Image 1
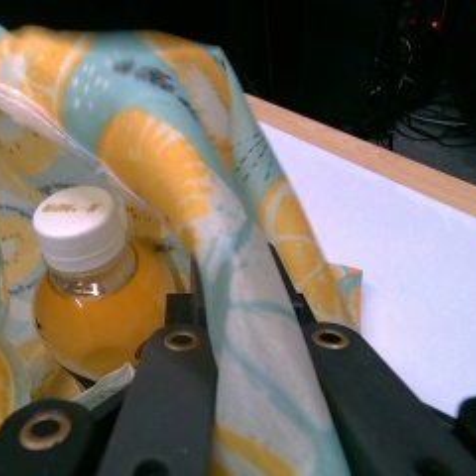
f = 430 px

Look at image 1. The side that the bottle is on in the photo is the left.
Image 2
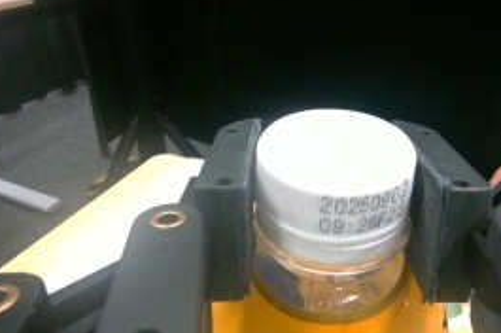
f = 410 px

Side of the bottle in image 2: right.
